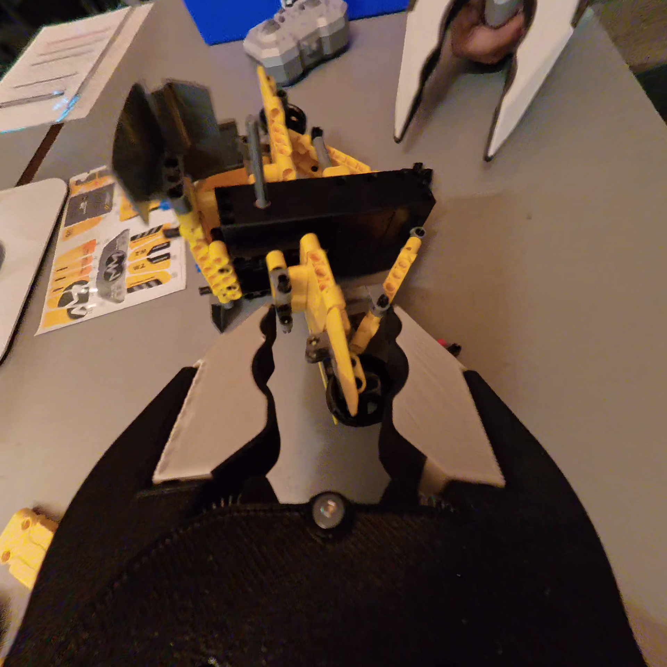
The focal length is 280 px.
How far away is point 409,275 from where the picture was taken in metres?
0.188

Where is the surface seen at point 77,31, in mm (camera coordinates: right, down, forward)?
(-414, -489, 453)

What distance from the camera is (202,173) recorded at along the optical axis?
0.133 m

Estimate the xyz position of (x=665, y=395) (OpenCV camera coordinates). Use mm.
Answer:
(165, 31, 139)

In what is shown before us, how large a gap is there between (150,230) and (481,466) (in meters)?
0.295

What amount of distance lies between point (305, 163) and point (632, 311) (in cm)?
20.4

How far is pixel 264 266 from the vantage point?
0.141m

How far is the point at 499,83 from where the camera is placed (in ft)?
0.793

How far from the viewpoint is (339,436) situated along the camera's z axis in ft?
0.517

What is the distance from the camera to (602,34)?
0.240 m

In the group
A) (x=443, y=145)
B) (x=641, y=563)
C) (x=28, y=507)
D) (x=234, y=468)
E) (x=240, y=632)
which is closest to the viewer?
(x=240, y=632)

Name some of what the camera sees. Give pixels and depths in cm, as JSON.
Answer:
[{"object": "grey battery box", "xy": [299, 36], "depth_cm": 26.9}, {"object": "blue bin", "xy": [234, 18], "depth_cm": 32.9}, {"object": "paper", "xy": [54, 61], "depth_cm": 42.4}, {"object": "sticker sheet", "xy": [108, 252], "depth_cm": 24.6}, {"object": "grey table", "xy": [541, 324], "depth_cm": 16.2}]

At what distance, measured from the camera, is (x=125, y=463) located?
0.208ft

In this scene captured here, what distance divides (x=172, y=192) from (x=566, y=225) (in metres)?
0.226

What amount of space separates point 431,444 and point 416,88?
215 mm

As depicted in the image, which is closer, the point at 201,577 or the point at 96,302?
the point at 201,577

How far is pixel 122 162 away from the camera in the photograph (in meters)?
0.092

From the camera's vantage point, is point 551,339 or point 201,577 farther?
point 551,339
